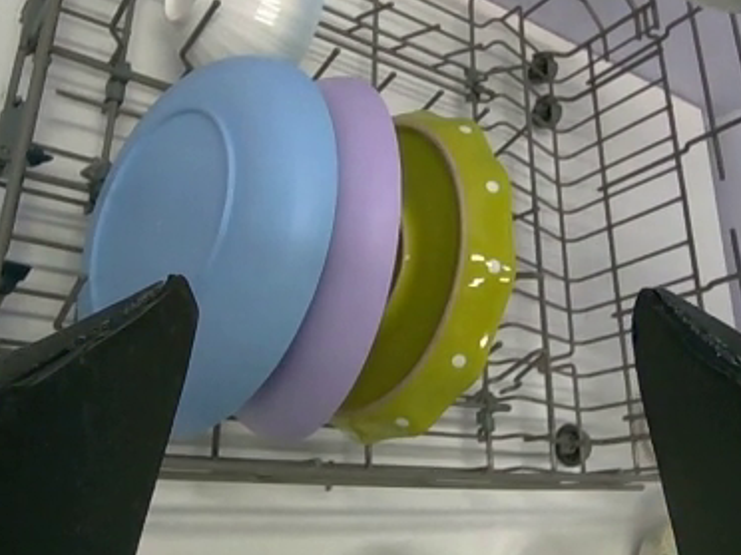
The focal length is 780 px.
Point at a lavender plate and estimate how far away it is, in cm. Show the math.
Pixel: (317, 372)
Edge pixels: (291, 441), (378, 91)
Span in pixels = sqrt((378 - 291)**2 + (441 - 91)**2) = 361 px
Physical span ~ 17.4 cm
Distance = focal length * physical span / span in pixels = 780 * 17.4 / 361 = 37.6 cm
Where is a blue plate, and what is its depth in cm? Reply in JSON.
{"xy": [220, 189], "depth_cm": 35.0}
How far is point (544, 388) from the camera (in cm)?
68.6
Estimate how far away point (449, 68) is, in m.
0.733
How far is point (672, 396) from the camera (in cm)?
12.6
